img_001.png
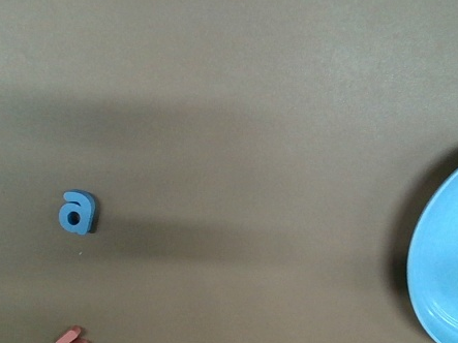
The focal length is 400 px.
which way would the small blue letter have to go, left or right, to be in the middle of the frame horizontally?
Right.
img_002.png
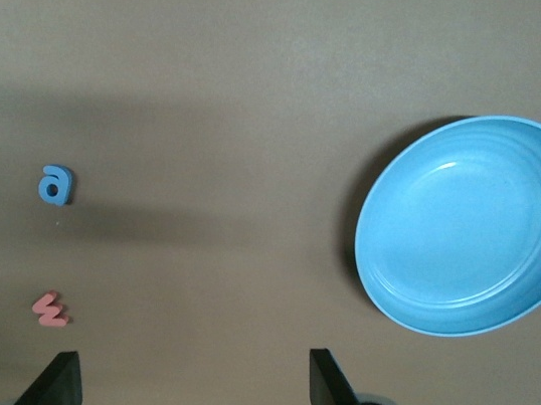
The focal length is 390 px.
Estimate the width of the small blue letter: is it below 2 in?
Yes.
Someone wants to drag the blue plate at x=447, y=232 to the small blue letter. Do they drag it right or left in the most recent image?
Left.
